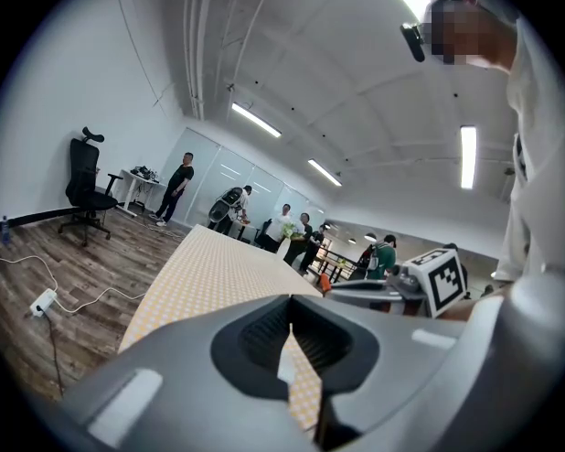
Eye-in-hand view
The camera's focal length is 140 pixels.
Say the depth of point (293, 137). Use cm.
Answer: 354.4 cm
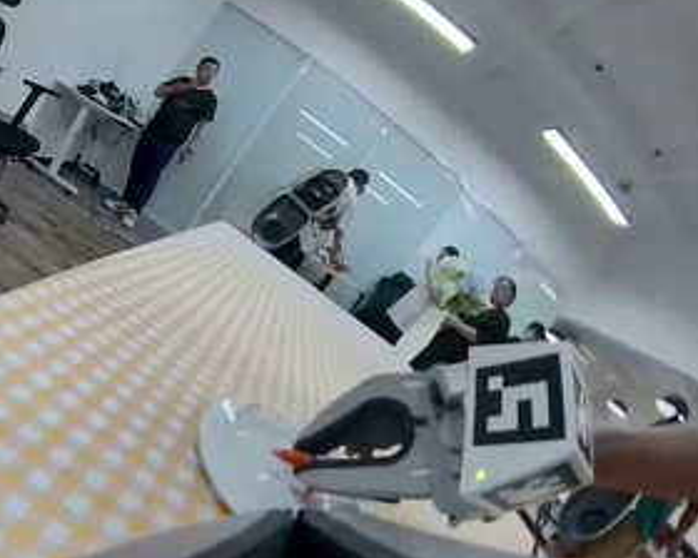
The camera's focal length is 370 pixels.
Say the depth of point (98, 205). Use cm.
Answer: 275.8 cm
